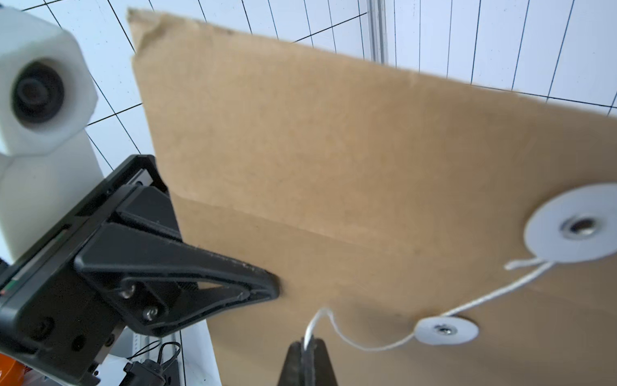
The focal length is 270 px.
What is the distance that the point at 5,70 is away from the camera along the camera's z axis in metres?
0.071

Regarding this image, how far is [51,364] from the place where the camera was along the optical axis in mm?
107

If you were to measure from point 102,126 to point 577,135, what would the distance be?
0.650 metres

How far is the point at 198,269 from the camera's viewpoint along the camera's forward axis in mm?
116

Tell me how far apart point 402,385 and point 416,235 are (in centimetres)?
12.4

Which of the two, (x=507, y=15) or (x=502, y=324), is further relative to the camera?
(x=507, y=15)

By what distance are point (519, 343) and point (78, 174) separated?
0.204 metres

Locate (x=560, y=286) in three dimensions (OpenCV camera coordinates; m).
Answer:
(0.073, 0.025, 0.079)

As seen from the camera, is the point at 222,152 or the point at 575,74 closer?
the point at 222,152

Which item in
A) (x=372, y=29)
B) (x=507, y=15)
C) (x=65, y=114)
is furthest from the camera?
(x=372, y=29)

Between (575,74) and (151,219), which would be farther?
(575,74)

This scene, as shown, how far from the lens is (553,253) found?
68 millimetres

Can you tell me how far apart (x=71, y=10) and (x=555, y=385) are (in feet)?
2.235

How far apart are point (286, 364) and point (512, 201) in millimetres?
71

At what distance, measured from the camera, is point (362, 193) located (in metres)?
0.072

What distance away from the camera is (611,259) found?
6.9 cm

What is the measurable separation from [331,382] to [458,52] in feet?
2.092

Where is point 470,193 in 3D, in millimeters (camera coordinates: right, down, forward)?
(38, 0, 65)

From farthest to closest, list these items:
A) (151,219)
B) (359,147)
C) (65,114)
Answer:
(151,219)
(65,114)
(359,147)

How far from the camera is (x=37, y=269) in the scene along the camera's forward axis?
0.347ft

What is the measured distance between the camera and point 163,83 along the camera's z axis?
6.7cm

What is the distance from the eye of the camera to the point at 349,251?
0.304 feet

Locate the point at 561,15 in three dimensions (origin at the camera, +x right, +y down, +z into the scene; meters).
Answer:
(0.357, -0.233, 0.394)
